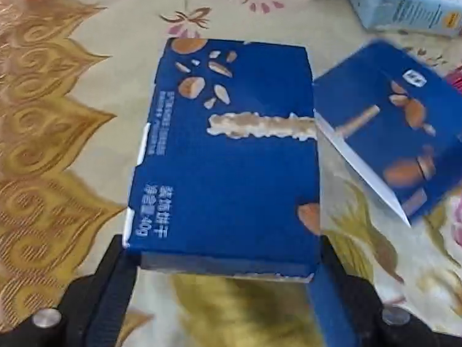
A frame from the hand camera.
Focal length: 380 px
Jaw opening for the blue snack box at (227, 180)? Tell me briefly.
Answer: The blue snack box at (227, 180) is roughly 5.6 centimeters across.
How far is the blue snack box at (227, 180) from where the picture was taken? Tell me briefly.
Answer: The distance between the lens and the blue snack box at (227, 180) is 11.3 centimeters.
